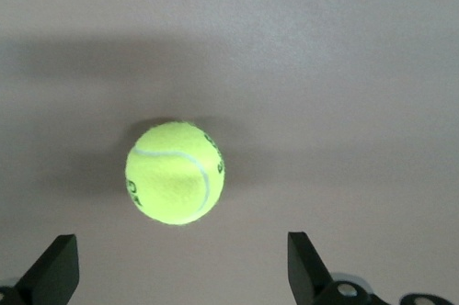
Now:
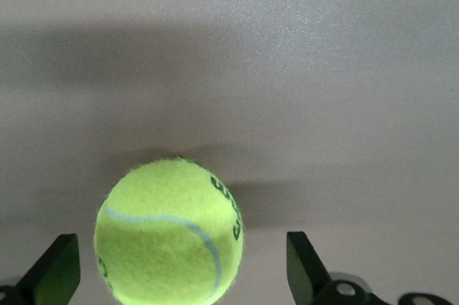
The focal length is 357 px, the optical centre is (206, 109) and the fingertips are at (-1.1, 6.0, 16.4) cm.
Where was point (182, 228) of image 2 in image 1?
[185, 160]
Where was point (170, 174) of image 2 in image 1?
[178, 129]
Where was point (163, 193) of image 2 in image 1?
[174, 139]
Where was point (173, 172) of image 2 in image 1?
[180, 128]
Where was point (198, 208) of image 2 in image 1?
[196, 149]
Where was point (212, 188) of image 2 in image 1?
[205, 140]
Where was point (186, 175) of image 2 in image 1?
[188, 130]
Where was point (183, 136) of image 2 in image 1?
[184, 110]
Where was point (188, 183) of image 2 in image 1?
[190, 134]
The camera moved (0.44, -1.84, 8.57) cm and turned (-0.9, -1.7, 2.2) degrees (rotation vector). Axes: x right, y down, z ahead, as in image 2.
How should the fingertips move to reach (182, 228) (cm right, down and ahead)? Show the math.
Match in image 1: (185, 160)
Lens distortion: small
Corrected for the turn = (185, 160) rotated by (0.9, 1.7, -2.2) degrees = (198, 155)
Parallax in y = 155 - 228 = -73 px
Pixels from centre = 155 - 109 = 46 px
Depth = (focal length * move down - pixels from centre * move ahead) / parallax = (357 * (-1.84) - 46 * 8.57) / (-73) = (-656.88 - 394.22) / (-73) = -1051.1 / (-73) = 14.4 cm
Right of the camera = (x - centre x) * depth / focal length = (182 - 206) * 14.4 / 357 = -1.0 cm
Down from the camera = (y - centre y) * depth / focal length = (228 - 109) * 14.4 / 357 = 4.8 cm
From the fingertips = (right, down, depth) - fingertips = (-1.0, 4.8, 14.4) - (-1.1, 6.0, 16.4) = (0.1, -1.2, -2.0) cm
Would closing now pinch that exact spot? maybe
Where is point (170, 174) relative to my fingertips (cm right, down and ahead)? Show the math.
Match in image 1: (178, 129)
Lens distortion: small
Corrected for the turn = (178, 129) rotated by (0.9, 1.7, -2.2) degrees = (189, 124)
Parallax in y = 124 - 174 = -50 px
Pixels from centre = 124 - 109 = 15 px
Depth = (focal length * move down - pixels from centre * move ahead) / parallax = (357 * (-1.84) - 15 * 8.57) / (-50) = (-656.88 - 128.55) / (-50) = -785.43 / (-50) = 15.7 cm
Right of the camera = (x - centre x) * depth / focal length = (170 - 206) * 15.7 / 357 = -1.6 cm
Down from the camera = (y - centre y) * depth / focal length = (174 - 109) * 15.7 / 357 = 2.9 cm
From the fingertips = (right, down, depth) - fingertips = (-1.6, 2.9, 15.7) - (-1.1, 6.0, 16.4) = (-0.5, -3.1, -0.7) cm
Would closing now pinch that exact spot? no
